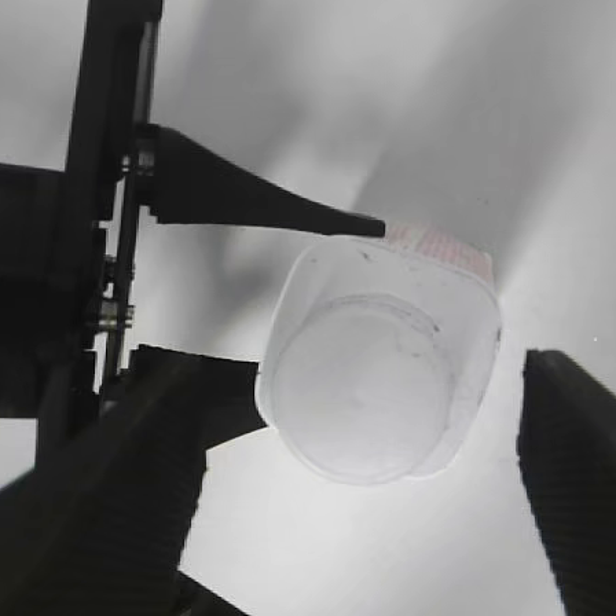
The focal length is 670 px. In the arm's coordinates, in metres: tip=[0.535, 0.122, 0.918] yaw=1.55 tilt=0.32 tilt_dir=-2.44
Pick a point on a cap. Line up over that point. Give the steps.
Cap: pixel (360, 389)
Going straight down, the gripper lands at: (387, 355)
Error right in the picture ≈ -0.005 m
Error up in the picture ≈ -0.008 m
Picture right, in the arm's axes = (cos(yaw), sin(yaw)) = (cos(1.55), sin(1.55)) = (0.021, 1.000)
Picture up, in the arm's axes = (-sin(yaw), cos(yaw)) = (-1.000, 0.021)
Move = error right · picture right + error up · picture up = -0.005 · (0.021, 1.000) + (-0.008) · (-1.000, 0.021) = (0.008, -0.005) m
New position = tip + move = (0.535, 0.122) + (0.008, -0.005) = (0.543, 0.117) m
Distance to move = √(0.008² + (-0.005)²) = 0.009 m
Already lined up (within 0.02 m)? 0.009 < 0.02, so yes
